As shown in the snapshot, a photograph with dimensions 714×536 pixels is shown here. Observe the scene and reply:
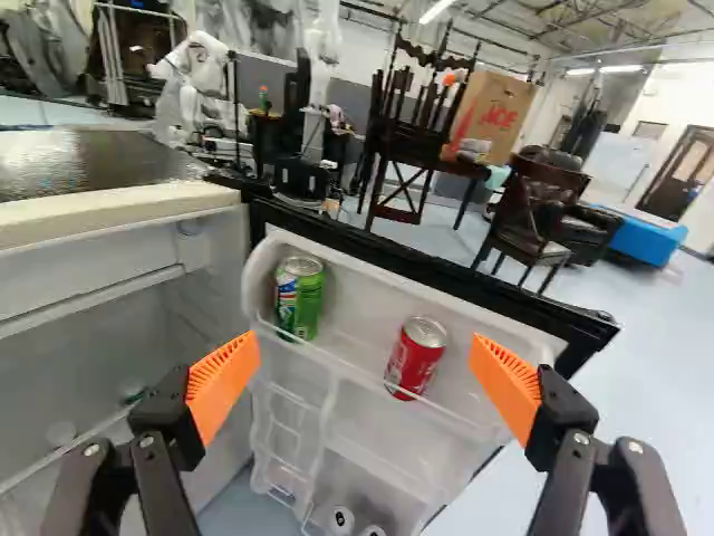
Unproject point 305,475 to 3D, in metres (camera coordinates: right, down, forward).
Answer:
(-0.132, 0.403, 0.545)

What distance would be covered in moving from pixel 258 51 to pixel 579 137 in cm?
417.0

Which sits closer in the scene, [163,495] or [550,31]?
[163,495]

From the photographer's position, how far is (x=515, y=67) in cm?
645.8

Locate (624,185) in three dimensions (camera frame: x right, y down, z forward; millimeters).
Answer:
(5440, -2010, 5555)

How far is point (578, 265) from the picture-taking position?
2853 mm

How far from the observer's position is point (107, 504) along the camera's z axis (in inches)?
3.47

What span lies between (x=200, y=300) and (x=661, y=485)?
2.114ft

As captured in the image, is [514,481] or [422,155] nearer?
[514,481]

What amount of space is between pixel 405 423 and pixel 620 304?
2.817m

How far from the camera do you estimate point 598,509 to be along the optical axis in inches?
33.88

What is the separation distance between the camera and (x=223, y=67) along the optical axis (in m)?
2.007

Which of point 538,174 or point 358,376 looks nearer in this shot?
point 358,376

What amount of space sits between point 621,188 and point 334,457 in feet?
25.736

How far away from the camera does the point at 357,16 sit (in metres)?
5.950

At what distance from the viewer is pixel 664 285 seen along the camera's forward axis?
294.8 centimetres

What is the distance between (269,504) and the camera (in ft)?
2.312

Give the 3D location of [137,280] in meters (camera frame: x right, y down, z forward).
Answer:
(-0.343, 0.001, 0.388)

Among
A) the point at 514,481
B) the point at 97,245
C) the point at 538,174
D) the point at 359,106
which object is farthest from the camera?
the point at 359,106

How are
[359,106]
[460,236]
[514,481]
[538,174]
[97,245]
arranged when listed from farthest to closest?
[359,106] > [460,236] > [538,174] > [514,481] > [97,245]

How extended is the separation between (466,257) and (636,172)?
19.379 ft

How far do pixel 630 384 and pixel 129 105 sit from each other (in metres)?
7.100

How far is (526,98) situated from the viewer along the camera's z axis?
79.90 inches
